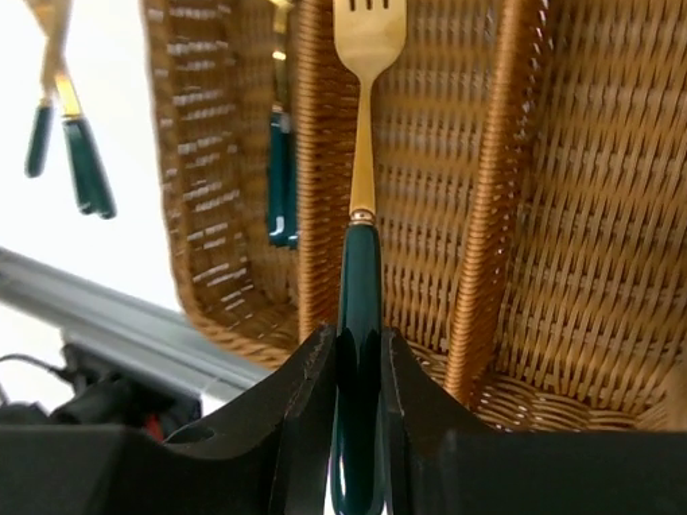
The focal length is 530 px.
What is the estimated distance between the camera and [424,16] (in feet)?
0.807

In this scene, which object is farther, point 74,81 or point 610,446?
point 74,81

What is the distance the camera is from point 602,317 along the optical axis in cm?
24.3

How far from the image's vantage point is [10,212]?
21.43 inches

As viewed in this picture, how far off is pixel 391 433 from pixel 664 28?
0.664 feet

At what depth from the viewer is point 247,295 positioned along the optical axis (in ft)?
1.176

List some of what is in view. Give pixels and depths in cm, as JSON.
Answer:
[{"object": "fork", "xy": [365, 153], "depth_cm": 17.4}, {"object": "woven tray", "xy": [597, 193], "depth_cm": 22.8}]

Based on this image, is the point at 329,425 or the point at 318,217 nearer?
the point at 329,425

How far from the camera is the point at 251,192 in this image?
1.114ft

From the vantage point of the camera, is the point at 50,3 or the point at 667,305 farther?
the point at 50,3

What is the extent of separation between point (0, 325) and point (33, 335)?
0.066m

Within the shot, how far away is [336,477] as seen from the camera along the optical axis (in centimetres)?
12.7

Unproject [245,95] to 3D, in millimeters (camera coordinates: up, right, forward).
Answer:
(95, -57, 315)

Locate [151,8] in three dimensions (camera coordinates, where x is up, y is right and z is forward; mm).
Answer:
(124, -95, 271)

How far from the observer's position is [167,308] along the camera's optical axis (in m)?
0.453

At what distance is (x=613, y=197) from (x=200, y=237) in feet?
0.755

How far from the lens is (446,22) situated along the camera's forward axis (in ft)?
0.793

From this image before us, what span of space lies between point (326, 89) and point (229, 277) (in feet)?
0.517
